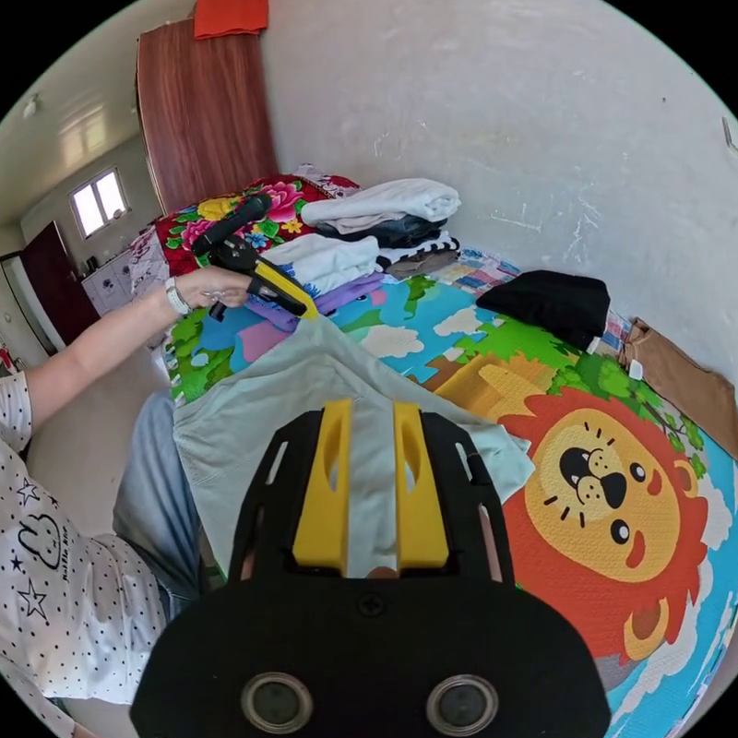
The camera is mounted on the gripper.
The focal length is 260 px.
[request] How far is point column 559, row 579 from me, looking through this camera, in inches? Digits only.
[reply] 7.7
[request] How far is point column 350, row 381 from me, looking through this camera, in inches? Digits only.
[reply] 18.7
[request] How far is point column 401, row 339 from me, looking through this camera, in inches? Digits only.
[reply] 24.2
[request] How far is point column 409, row 357 from me, looking through this camera, in inches? Digits only.
[reply] 21.9
[request] How far is point column 378, row 444 from me, looking through this camera, in inches? Digits only.
[reply] 14.6
[request] How far is point column 543, row 408 from me, looking through this camera, in inches? Digits only.
[reply] 16.2
[request] From this vantage point, how far off is point column 357, row 272, in inches? Digits only.
[reply] 30.0
